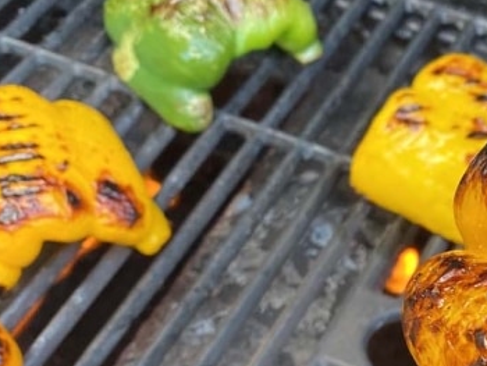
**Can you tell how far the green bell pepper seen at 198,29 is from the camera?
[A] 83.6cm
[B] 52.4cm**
[B]

